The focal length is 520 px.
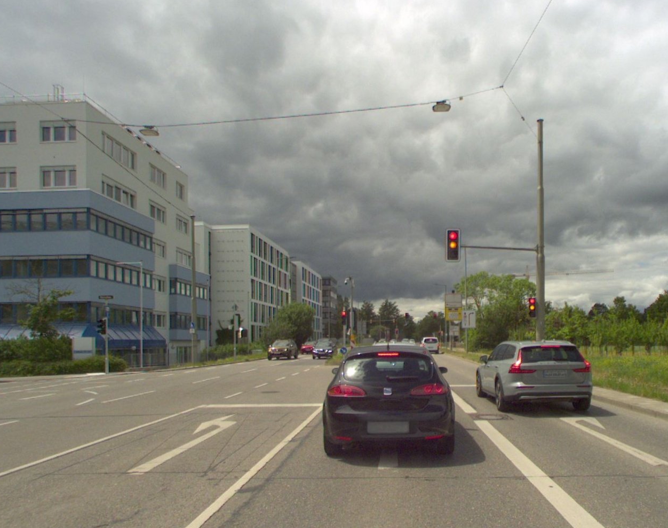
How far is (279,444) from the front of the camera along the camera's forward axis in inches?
292

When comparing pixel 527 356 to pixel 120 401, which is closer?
pixel 527 356

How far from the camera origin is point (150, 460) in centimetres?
667

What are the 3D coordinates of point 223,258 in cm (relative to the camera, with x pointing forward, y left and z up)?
(8188, 1641, 43)

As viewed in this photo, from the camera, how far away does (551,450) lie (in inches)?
250

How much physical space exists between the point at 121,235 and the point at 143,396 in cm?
3598

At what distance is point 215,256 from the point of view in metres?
82.1

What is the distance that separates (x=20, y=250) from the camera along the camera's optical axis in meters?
44.2

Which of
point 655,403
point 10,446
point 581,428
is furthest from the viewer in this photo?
point 655,403

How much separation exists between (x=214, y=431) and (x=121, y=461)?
2101 millimetres

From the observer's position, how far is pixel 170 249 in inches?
2319

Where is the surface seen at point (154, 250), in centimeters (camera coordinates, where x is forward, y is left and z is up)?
(5605, 1801, 102)

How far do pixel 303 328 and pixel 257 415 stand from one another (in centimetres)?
5001

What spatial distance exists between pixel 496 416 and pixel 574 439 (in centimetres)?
246

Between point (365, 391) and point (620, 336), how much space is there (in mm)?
57511

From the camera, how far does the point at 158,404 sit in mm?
13213

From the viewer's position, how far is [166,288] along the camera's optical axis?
57.3 metres

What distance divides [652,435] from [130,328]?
47.0 m

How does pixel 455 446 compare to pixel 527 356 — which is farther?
pixel 527 356

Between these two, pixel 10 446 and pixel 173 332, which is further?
pixel 173 332

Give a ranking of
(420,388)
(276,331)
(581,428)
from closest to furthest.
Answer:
(420,388)
(581,428)
(276,331)

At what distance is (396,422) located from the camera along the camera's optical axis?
240 inches

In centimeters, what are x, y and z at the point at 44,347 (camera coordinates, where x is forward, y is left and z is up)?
(3259, 1711, -512)
